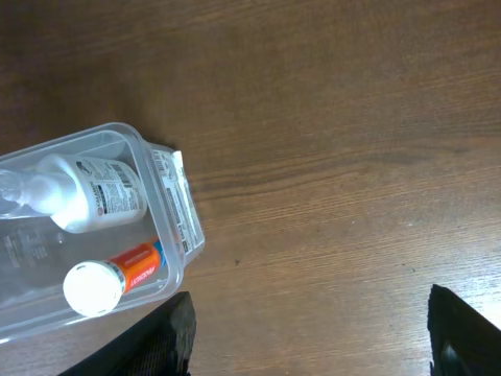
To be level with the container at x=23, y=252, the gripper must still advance 220 mm.
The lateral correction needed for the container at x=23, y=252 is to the left.
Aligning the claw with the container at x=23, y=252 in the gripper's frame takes 292 mm left and 139 mm down.
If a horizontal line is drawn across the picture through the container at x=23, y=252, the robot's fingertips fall below it.
